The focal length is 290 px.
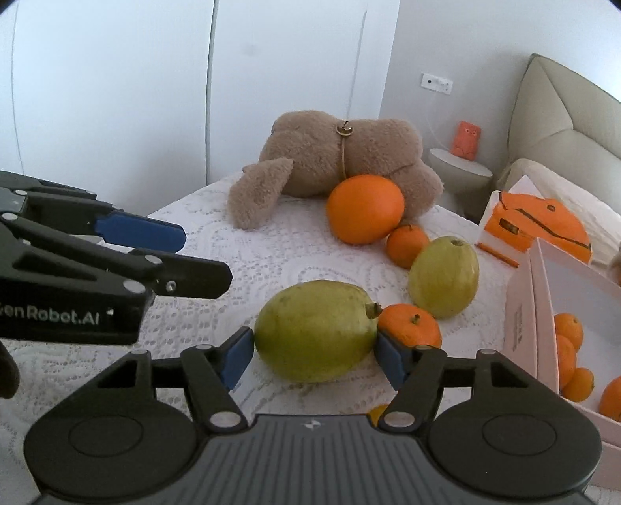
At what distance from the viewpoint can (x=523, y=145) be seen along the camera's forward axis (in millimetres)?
1046

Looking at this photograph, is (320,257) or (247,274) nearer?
(247,274)

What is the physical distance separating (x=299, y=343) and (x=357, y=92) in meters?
1.350

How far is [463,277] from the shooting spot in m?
0.197

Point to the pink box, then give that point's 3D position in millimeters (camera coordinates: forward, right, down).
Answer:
[522, 325], at (174, 159, 52)

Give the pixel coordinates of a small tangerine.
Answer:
(410, 325)

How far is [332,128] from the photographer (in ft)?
1.005

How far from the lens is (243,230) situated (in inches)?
11.36

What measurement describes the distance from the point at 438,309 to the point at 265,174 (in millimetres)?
209

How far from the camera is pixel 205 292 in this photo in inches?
5.05

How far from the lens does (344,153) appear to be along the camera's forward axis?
30.7cm

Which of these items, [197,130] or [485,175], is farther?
[485,175]

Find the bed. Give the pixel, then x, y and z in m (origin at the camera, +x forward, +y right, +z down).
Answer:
(270, 250), at (0.269, -0.037, -0.002)

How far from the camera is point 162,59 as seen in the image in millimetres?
415

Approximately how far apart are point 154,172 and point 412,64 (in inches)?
58.12

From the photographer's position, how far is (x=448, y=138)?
1.399 meters

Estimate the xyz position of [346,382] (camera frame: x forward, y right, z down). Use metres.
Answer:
(0.168, 0.022, 0.080)

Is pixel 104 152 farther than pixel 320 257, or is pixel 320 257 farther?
pixel 104 152

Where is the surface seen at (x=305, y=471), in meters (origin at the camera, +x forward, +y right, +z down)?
(0.041, -0.001, 0.038)

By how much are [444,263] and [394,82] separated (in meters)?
1.607
